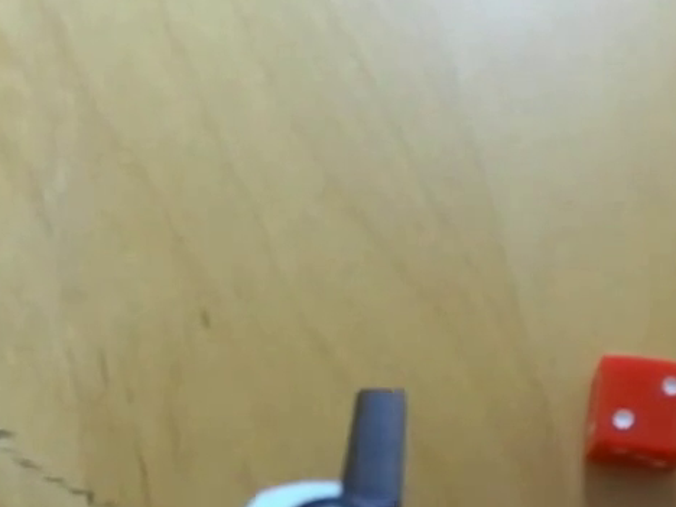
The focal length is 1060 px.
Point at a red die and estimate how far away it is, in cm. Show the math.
Location: (644, 390)
Endpoints: (637, 465), (650, 359)
Size in pixels = √((650 - 637)² + (465 - 359)²) = 107 px
Actual size ≈ 1.7 cm
Depth = focal length · actual size / size in pixels = 1060 · 1.7 / 107 = 16.8 cm
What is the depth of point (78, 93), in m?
0.197
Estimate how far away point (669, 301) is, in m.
0.183
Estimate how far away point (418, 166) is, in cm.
19.1
